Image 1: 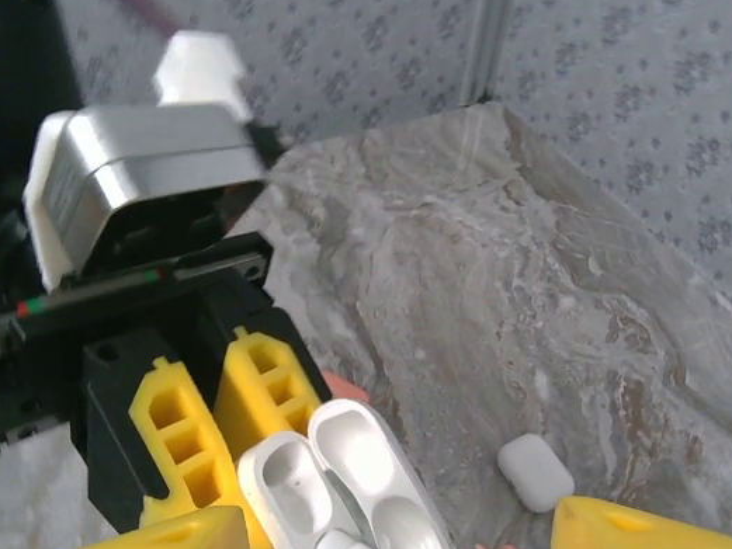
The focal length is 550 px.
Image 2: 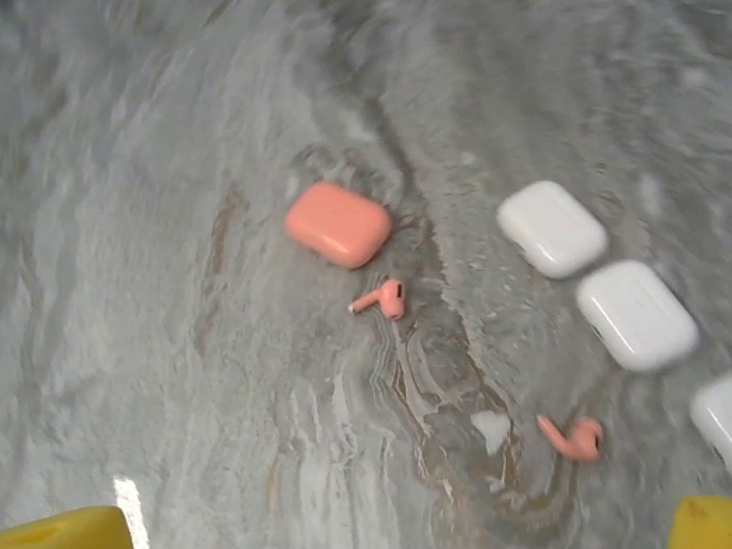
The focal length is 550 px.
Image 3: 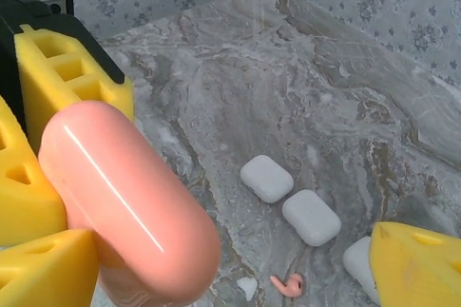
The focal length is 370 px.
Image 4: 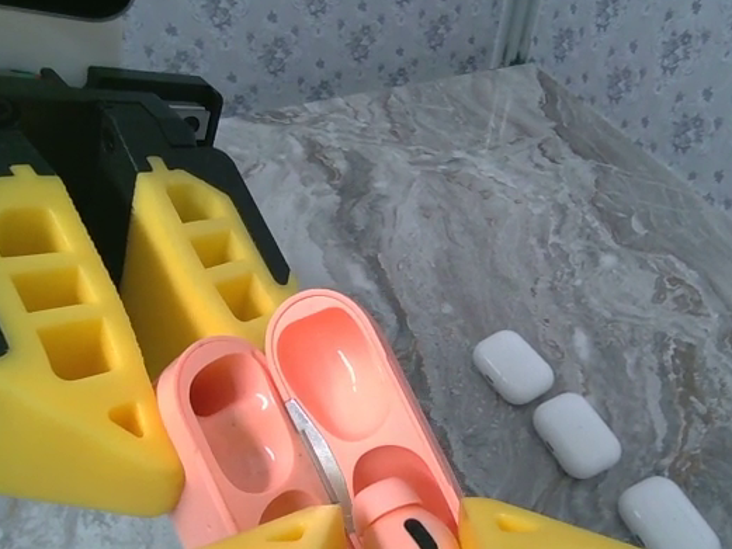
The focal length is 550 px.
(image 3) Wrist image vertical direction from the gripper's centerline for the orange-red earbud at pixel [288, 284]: down
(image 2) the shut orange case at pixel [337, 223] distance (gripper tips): 243 millimeters
